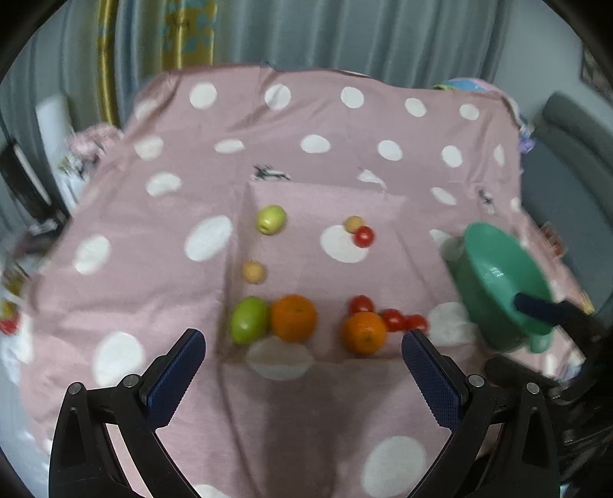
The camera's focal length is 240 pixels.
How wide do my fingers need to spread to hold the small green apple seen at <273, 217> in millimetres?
Around 39 mm
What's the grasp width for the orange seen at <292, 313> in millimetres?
Around 43 mm
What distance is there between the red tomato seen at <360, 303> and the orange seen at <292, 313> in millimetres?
Around 79 mm
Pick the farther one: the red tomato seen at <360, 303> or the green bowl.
The green bowl
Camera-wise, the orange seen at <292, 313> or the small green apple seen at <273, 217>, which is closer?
The orange
